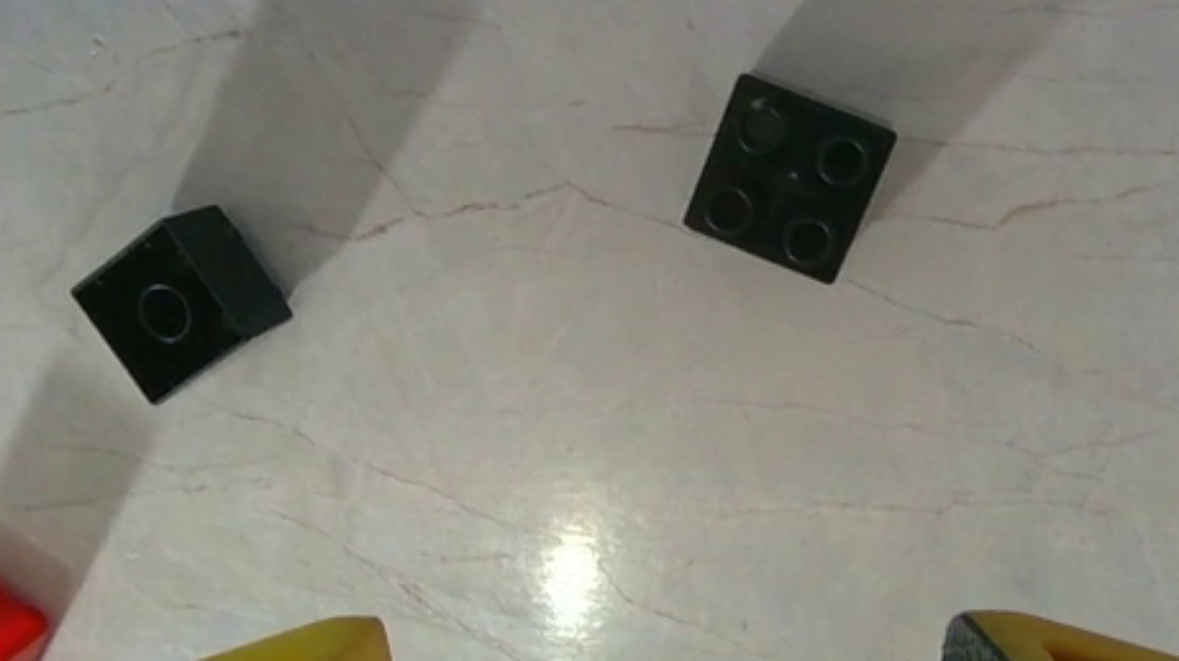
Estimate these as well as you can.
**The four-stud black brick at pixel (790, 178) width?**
Approximately 3.1 centimetres.

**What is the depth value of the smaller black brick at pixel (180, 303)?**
21.8 centimetres, roughly.

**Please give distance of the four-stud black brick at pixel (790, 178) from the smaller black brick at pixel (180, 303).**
13.4 centimetres

